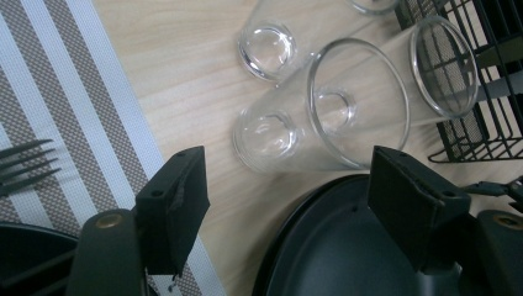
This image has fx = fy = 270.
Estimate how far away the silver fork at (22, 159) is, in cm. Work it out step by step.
True size ≈ 2.2 cm
Opposite edges: (18, 146), (31, 183)
Size in the image = sqrt((31 - 18)^2 + (183 - 146)^2) = 39 px
Distance from the camera = focal length * true size / size in the image = 270 * 2.2 / 39 = 15.2 cm
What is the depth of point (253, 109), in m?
0.186
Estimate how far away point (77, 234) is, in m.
0.159
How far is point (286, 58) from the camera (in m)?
0.231
